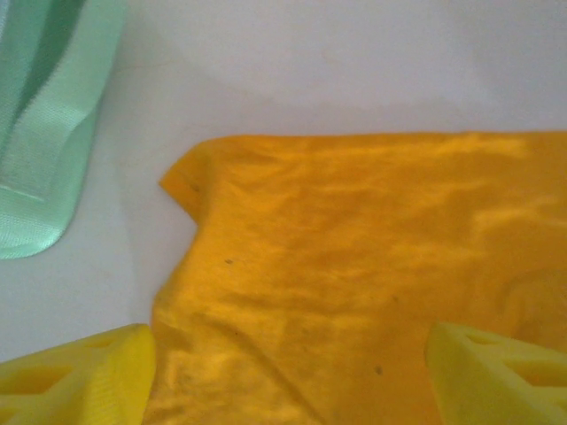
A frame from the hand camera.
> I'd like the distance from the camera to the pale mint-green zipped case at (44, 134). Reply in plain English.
From where the picture was taken, the pale mint-green zipped case at (44, 134) is about 7.2 in away.
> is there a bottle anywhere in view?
no, there's no bottle in view.
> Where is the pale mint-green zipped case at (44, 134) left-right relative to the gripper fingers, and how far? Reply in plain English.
Measured left/right from the fingertips, the pale mint-green zipped case at (44, 134) sits 5.1 in to the left.
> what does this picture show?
a wrinkled golden-yellow cloth lies on a white surface near a pale mint-green fabric item, with two yellow gripper fingers at the bottom edge.
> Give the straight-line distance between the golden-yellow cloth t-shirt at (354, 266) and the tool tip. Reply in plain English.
Distance from the claw tips to the golden-yellow cloth t-shirt at (354, 266) is estimated at 4.4 in.
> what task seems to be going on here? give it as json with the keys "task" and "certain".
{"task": "possibly handling or folding a piece of cloth", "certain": false}
